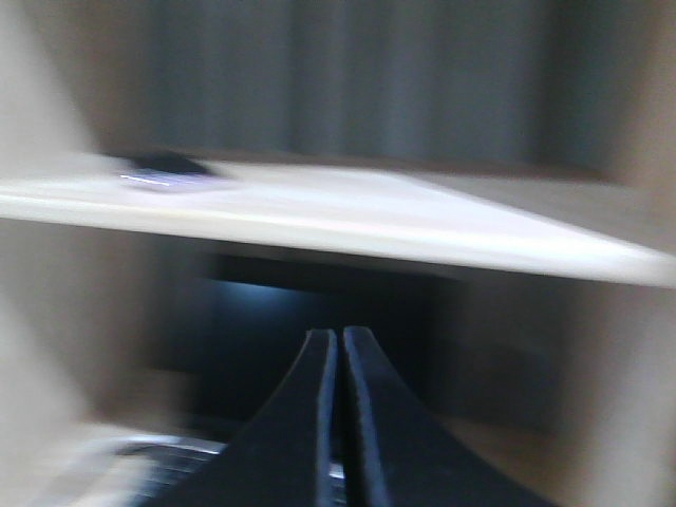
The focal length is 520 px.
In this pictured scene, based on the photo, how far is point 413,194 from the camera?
1.411 ft

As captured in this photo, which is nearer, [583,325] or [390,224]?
[390,224]

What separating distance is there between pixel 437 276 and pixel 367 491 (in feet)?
1.770

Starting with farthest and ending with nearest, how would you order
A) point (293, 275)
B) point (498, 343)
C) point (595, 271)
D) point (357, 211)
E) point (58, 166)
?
point (498, 343) → point (293, 275) → point (58, 166) → point (357, 211) → point (595, 271)

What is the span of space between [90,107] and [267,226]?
395mm

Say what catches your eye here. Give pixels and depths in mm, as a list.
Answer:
- phone (169, 173): 457 mm
- shelf board (421, 218): 356 mm

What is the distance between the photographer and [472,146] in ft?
2.144

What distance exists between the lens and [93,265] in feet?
2.095

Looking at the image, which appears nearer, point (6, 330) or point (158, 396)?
point (6, 330)

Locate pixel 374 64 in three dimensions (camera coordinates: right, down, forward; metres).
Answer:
(0.042, -0.217, 0.649)

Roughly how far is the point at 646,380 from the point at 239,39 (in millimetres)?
582

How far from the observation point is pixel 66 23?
56.8 cm

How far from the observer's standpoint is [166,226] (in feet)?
1.177

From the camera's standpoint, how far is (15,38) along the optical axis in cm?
50.6

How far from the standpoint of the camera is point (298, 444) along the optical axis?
7.2 centimetres

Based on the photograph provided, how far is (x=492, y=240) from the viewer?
12.48 inches

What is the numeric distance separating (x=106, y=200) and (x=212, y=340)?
0.301 meters

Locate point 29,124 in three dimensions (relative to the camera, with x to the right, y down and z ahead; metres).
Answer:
(-0.315, -0.117, 0.529)
